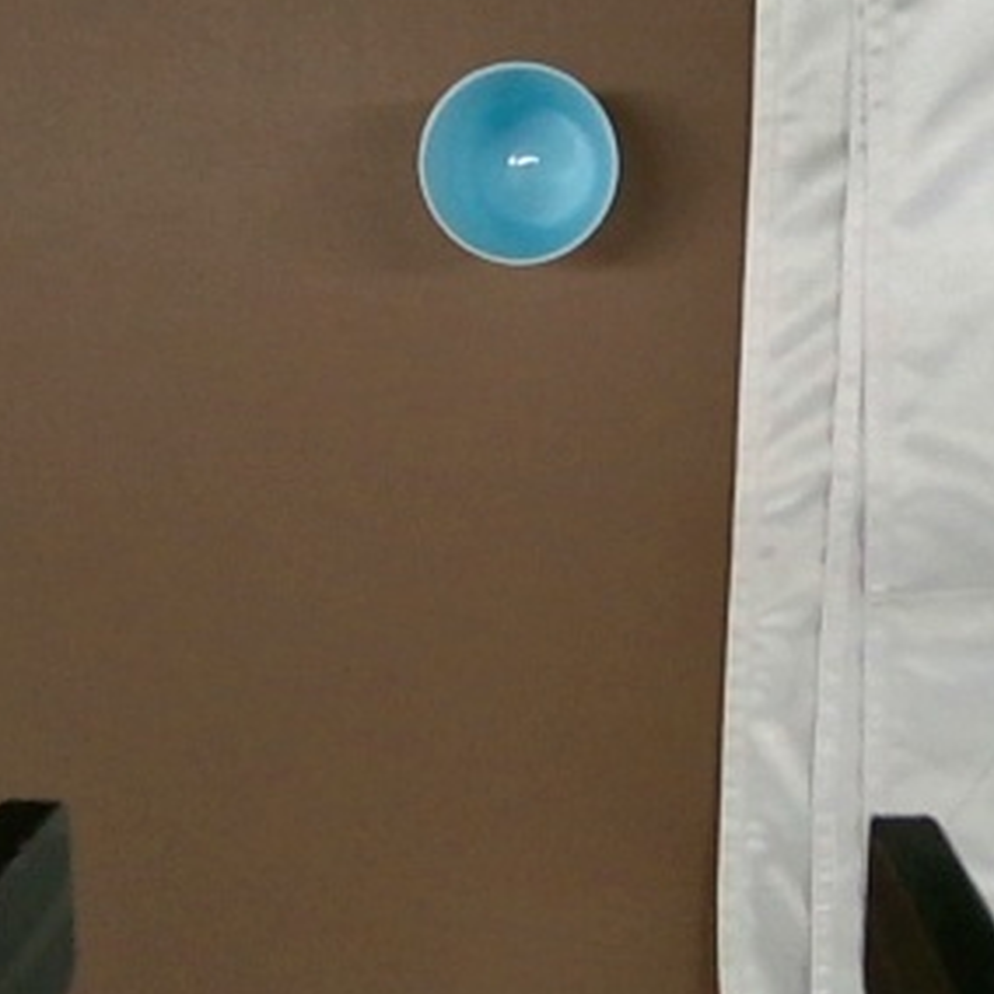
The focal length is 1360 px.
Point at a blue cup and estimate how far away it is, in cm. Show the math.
Location: (519, 141)
Endpoints: (519, 64), (519, 264)
Apparent span = 264 - 64 = 200 px
Actual span ≈ 8.2 cm
Depth = focal length × actual span / apparent span = 1360 × 8.2 / 200 = 55.8 cm
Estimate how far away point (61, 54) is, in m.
0.611
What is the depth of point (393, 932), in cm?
64.6
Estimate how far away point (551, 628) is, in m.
0.623
